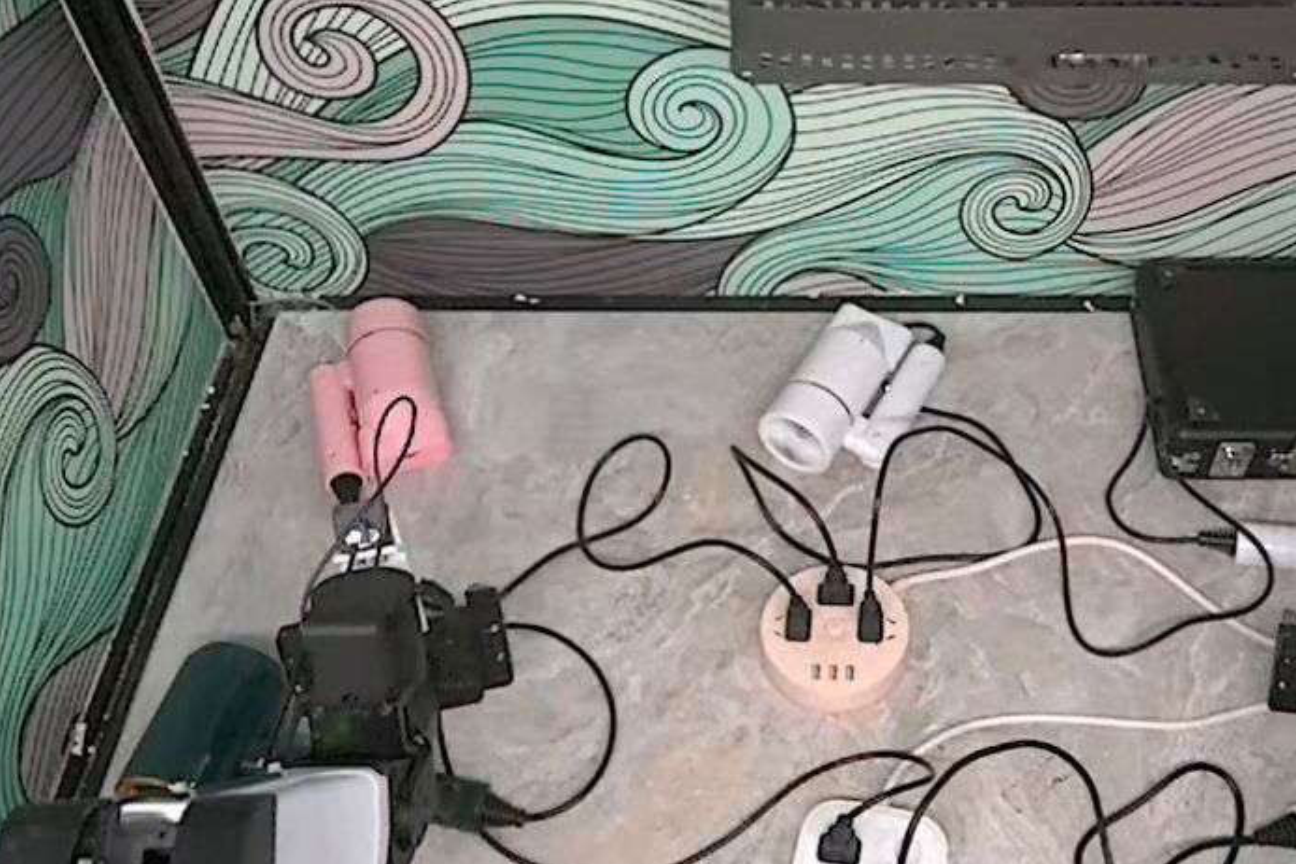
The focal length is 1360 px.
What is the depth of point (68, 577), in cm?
101.3
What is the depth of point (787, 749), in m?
0.957
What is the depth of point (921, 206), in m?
1.208
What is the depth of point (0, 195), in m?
0.935
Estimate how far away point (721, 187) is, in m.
1.187
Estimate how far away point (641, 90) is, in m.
1.113
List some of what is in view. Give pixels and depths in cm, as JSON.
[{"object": "black cable of front dryer", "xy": [1293, 829], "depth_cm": 89.1}, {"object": "black cable of folded dryer", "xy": [835, 586], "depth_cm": 99.0}]
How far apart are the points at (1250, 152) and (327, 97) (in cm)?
77.6
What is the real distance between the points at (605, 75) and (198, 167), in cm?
36.6
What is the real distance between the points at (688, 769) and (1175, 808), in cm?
33.7
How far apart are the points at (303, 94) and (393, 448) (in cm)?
30.1
